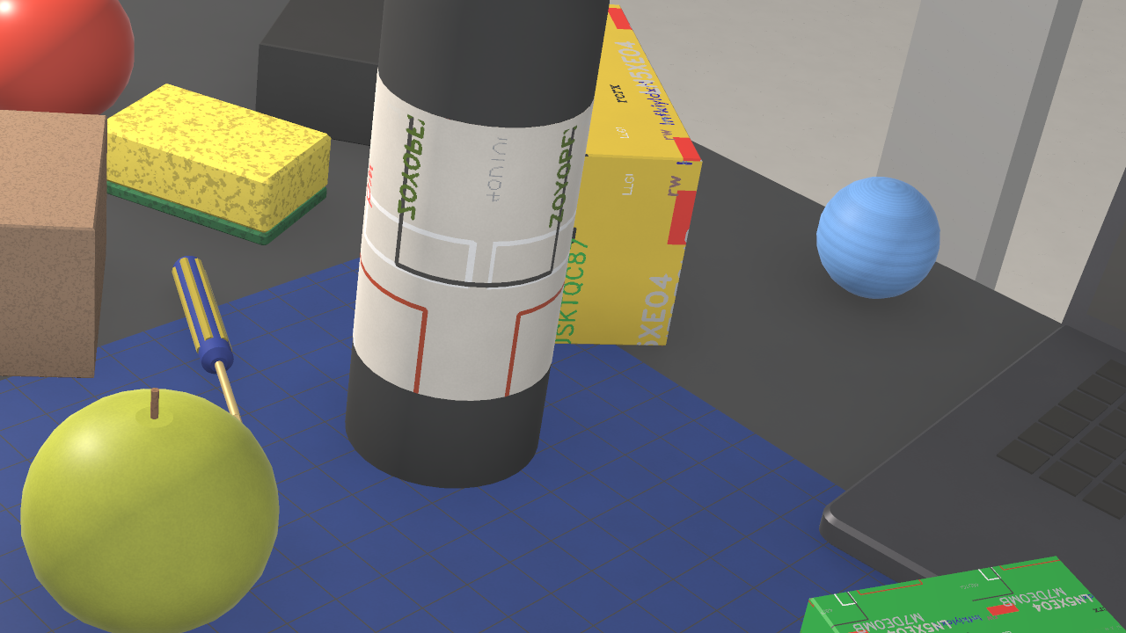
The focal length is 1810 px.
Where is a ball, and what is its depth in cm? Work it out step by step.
Position in the image: (878, 237)
Edge pixels: (816, 237), (939, 237)
Size in the image = 939 - 816 = 123 px
Real size ≈ 5.6 cm
Distance = focal length · real size / size in the image = 1810 · 5.6 / 123 = 82.4 cm
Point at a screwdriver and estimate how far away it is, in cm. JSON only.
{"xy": [205, 323], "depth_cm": 72.4}
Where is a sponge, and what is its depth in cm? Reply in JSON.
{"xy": [215, 163], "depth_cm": 80.3}
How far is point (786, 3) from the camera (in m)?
3.80
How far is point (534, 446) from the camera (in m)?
0.70
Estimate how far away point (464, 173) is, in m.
0.61
